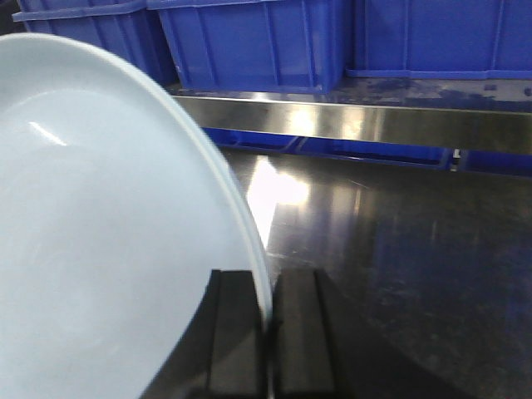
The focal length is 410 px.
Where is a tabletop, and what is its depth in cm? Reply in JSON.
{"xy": [399, 250], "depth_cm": 47.9}
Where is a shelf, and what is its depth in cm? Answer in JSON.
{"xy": [349, 124], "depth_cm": 63.1}
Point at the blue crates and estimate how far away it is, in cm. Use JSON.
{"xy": [250, 42], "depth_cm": 69.9}
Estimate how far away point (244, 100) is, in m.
0.69
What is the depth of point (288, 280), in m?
0.11
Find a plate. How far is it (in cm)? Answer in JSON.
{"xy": [109, 233], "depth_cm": 15.9}
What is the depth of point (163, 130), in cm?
13.9
